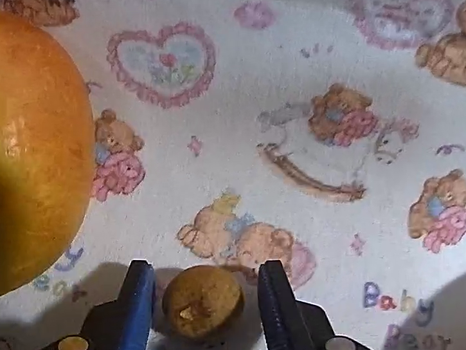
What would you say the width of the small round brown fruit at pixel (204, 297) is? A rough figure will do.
2cm
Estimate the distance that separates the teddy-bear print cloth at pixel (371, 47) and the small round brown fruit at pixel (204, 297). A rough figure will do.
8cm
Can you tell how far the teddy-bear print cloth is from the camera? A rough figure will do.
10cm
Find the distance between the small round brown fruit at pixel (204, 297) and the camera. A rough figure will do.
11cm
